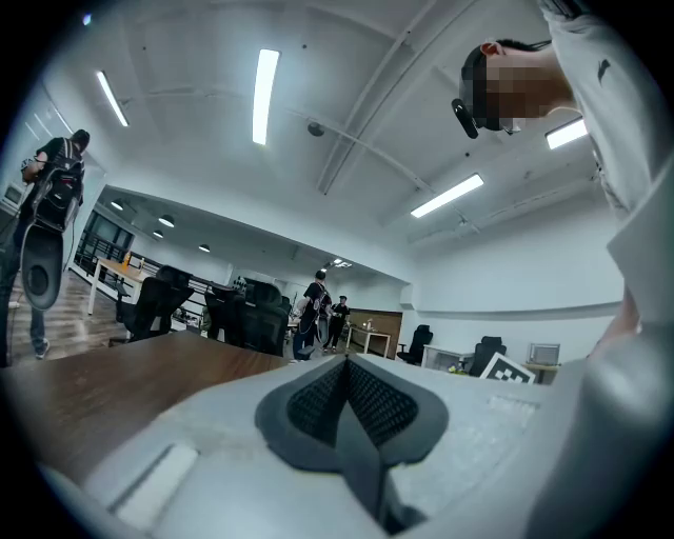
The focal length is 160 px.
- Measure the straight-line distance from the point at [337, 291] to the point at [418, 156]. In centimetres, please.
= 442
- Out of the point at [438, 332] and the point at [395, 280], which one is the farther away?
= point at [395, 280]
- Please tell me the depth of the point at [300, 136] as seen from the camera. In centimetres, please.
= 196
- Tell me by how much the point at [337, 291] is farther from the camera than the point at [481, 254]. In centimetres, please.
= 308
